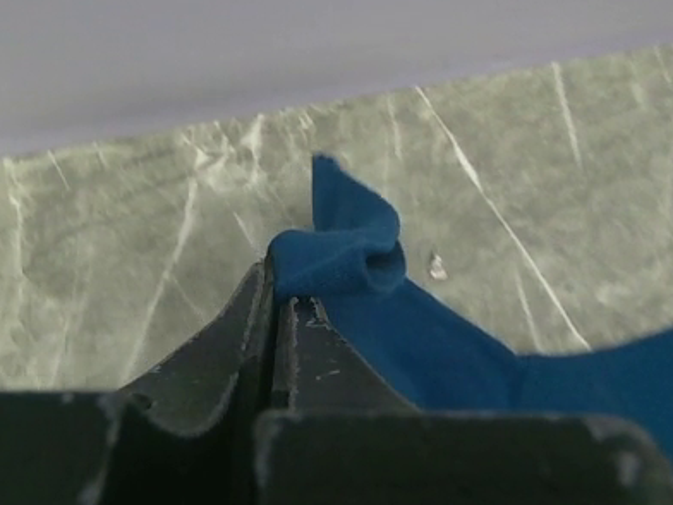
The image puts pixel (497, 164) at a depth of 13.1 in.
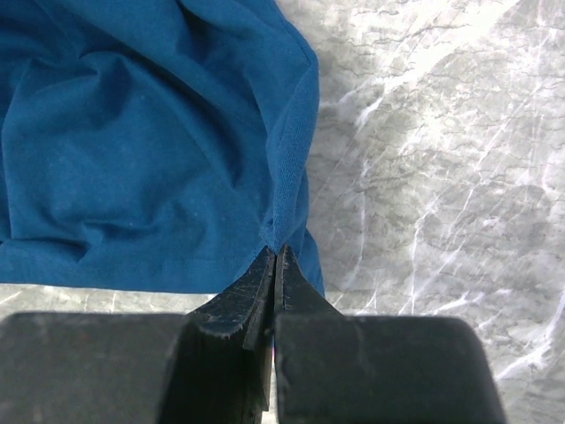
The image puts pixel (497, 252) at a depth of 8.2 in.
